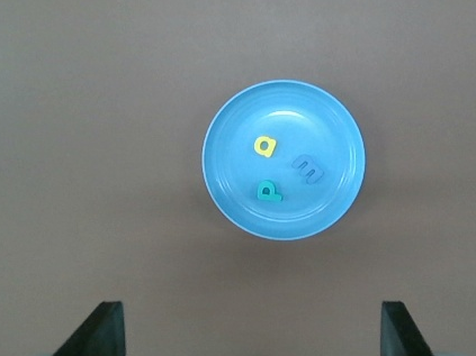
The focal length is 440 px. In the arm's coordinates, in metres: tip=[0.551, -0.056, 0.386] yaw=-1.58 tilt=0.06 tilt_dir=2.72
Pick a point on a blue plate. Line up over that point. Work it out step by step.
Blue plate: pixel (284, 153)
Spot straight below the gripper: (281, 150)
Gap right in the image ≈ 0.004 m
Gap up in the image ≈ -0.003 m
Image right, in the arm's axes = (cos(yaw), sin(yaw)) = (cos(-1.58), sin(-1.58)) = (-0.009, -1.000)
Image up, in the arm's axes = (-sin(yaw), cos(yaw)) = (1.000, -0.009)
Move = gap right · image right + gap up · image up = 0.004 · (-0.009, -1.000) + (-0.003) · (1.000, -0.009) = (-0.003, -0.004) m
Goal = tip + move = (0.551, -0.056) + (-0.003, -0.004) = (0.548, -0.060) m
Length of the move = √((-0.003)² + (-0.004)²) = 0.005 m
Lined up before moving (within 0.02 m)? 0.005 < 0.02, so yes
